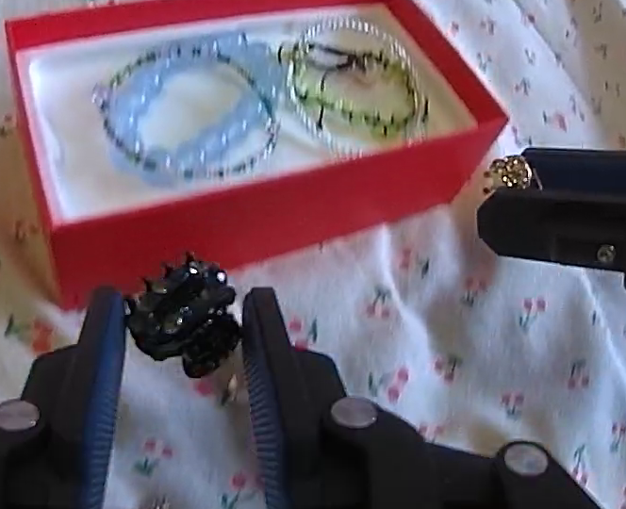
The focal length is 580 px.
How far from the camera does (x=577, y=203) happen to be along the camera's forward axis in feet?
0.439

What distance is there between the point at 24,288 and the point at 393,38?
7.47 inches

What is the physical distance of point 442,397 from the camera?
0.225 m

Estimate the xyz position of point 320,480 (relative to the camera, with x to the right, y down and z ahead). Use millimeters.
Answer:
(2, 32, 78)

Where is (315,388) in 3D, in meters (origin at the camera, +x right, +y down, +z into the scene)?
(0.001, 0.022, 0.092)

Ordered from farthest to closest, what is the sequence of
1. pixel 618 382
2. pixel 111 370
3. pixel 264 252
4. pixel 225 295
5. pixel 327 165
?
1. pixel 618 382
2. pixel 264 252
3. pixel 327 165
4. pixel 225 295
5. pixel 111 370

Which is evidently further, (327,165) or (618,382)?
(618,382)

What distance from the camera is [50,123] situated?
175 millimetres

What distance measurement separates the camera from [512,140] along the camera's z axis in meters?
0.298

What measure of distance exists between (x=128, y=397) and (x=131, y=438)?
0.048 ft

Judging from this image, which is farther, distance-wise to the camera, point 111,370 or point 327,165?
point 327,165

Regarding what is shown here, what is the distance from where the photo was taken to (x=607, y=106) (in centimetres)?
35.1

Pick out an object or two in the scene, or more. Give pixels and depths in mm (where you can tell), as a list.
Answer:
- green bead bracelet [356, 91]
- blue bead bracelet [187, 124]
- red box [262, 219]: 190 mm

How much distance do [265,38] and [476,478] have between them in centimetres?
19.5

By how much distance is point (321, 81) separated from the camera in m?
0.228

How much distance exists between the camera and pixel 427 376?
22.6 centimetres

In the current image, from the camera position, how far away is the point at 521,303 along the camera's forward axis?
247 mm

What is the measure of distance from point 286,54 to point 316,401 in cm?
17.0
